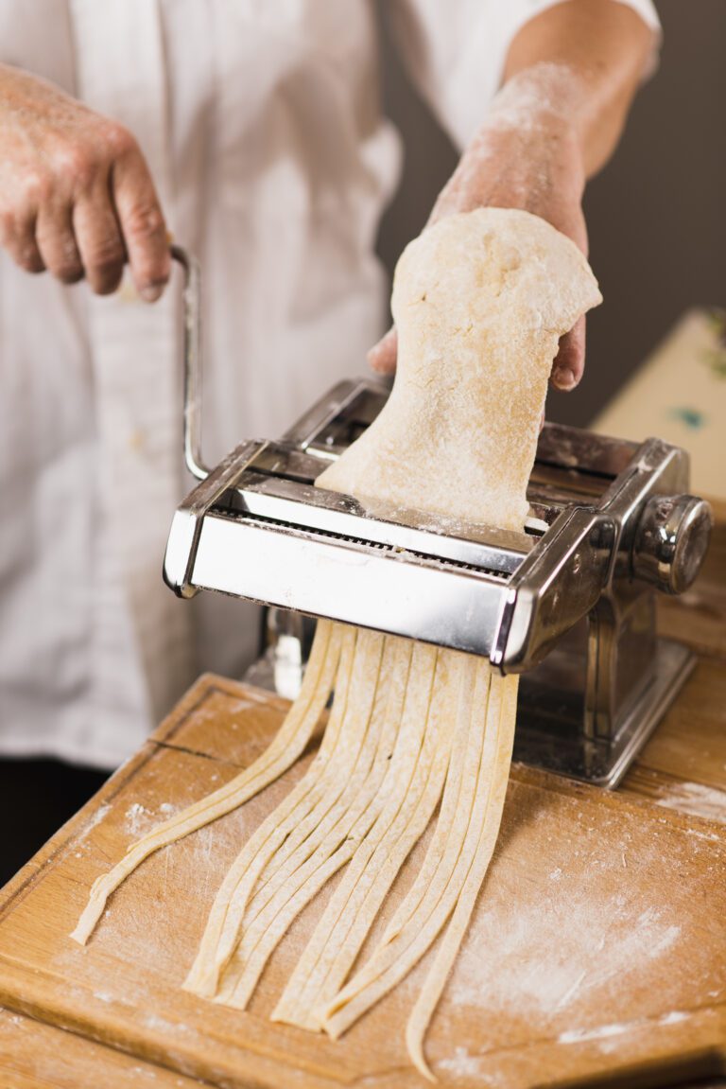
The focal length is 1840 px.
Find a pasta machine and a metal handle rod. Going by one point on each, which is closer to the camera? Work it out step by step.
Pasta machine: at (465, 570), depth ≈ 69.2 cm
Metal handle rod: at (191, 361), depth ≈ 82.5 cm
Comparison: 69.2 < 82.5
Closer: pasta machine
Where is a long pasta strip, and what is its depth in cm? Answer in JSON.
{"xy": [468, 889], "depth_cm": 70.3}
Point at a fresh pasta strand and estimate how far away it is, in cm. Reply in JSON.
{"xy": [238, 784], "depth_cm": 75.4}
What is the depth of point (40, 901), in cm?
69.9
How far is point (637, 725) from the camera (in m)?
0.817
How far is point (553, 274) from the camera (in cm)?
73.3
